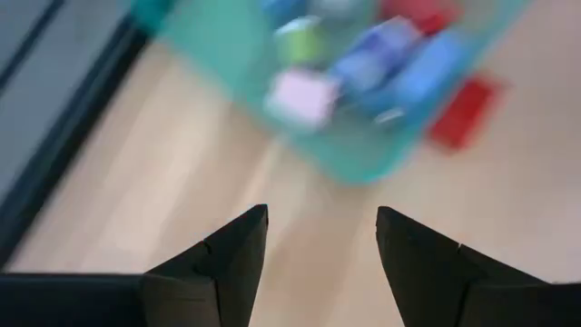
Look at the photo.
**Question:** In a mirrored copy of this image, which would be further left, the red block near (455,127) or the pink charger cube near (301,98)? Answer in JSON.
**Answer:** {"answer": "the red block"}

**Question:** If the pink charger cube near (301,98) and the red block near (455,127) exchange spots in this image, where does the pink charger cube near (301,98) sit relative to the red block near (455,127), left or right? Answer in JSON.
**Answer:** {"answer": "right"}

